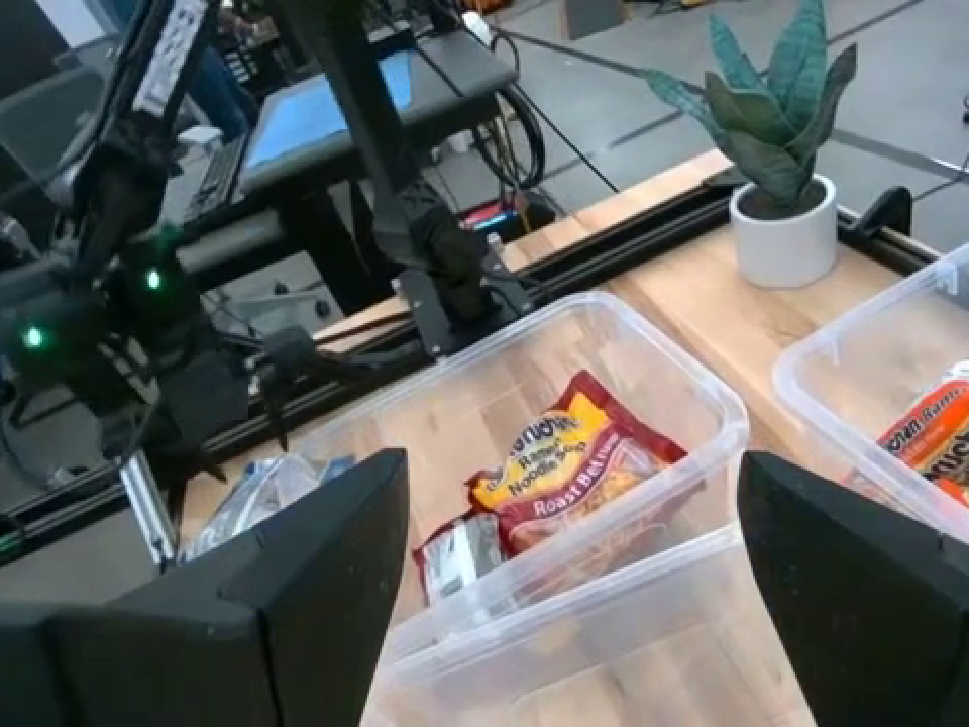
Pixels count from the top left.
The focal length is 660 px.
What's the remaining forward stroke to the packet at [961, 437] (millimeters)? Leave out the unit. 218
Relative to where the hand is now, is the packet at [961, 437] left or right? right
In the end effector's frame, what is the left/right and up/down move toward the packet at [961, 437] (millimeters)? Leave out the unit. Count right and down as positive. (227, 102)
